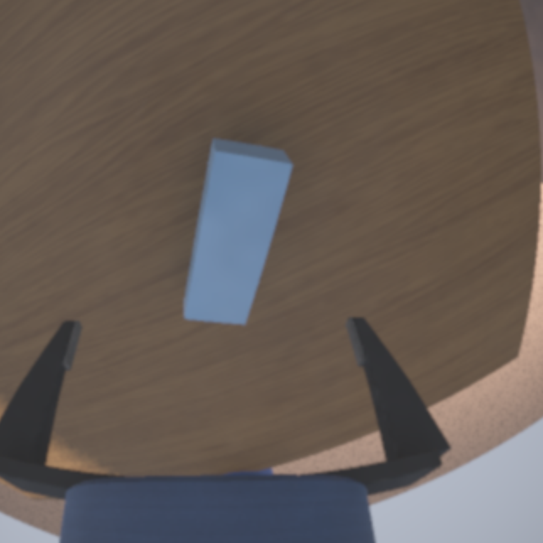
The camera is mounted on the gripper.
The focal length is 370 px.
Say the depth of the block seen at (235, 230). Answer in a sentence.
The camera is separated from the block seen at (235, 230) by 18.2 centimetres.
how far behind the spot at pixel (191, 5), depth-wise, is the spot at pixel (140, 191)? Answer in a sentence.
The additional distance from the camera to the spot at pixel (140, 191), beyond the spot at pixel (191, 5), is 5.1 centimetres.
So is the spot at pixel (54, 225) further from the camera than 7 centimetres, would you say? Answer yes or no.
Yes
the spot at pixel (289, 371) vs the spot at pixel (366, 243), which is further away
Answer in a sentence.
From the camera's viewpoint, the farther of the spot at pixel (289, 371) and the spot at pixel (366, 243) is the spot at pixel (289, 371).
